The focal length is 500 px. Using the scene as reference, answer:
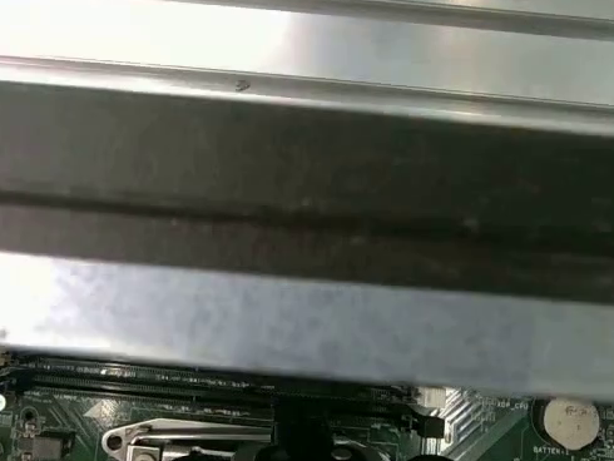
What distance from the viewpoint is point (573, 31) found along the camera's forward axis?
0.753 ft

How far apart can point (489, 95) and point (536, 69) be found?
0.025 meters

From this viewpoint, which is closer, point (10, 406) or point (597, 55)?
point (10, 406)

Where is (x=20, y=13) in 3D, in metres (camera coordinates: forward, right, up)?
(0.210, -0.127, 0.097)

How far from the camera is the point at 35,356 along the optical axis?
0.551ft

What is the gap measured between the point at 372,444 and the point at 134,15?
0.202 meters

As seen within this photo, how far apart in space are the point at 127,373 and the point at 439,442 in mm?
114

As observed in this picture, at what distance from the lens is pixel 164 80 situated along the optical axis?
0.702 feet

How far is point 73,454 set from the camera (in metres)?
0.169

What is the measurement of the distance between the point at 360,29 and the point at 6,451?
219mm

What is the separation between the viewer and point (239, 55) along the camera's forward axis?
21.6cm

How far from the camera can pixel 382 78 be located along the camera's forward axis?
220 millimetres

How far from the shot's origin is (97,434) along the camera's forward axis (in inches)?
6.71

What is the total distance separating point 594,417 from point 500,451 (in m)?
0.034

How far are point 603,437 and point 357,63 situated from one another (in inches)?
6.86

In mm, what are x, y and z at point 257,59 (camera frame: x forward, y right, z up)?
(217, -22, 75)

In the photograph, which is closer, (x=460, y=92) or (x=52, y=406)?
(x=52, y=406)

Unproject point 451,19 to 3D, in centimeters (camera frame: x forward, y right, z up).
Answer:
(22.6, 6.4, 9.4)

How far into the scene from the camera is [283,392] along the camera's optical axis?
177mm

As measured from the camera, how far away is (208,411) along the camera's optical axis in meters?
0.174

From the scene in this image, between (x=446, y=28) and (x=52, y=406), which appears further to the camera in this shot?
(x=446, y=28)
